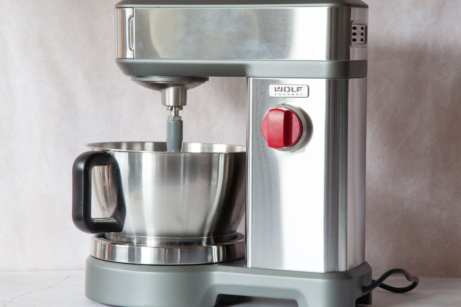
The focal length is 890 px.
> Please check if the stainless steel housing at (308, 180)'s width goes beyond 200 millimeters.
(A) No (B) Yes
(A)
> Depth of the mixer attachment shaft at (173, 103) from the viewer?
(A) 1234 millimeters (B) 2505 millimeters
(A)
> Tell me how long the stainless steel housing at (308, 180) is, end to end.
(A) 118 millimeters (B) 248 millimeters
(B)
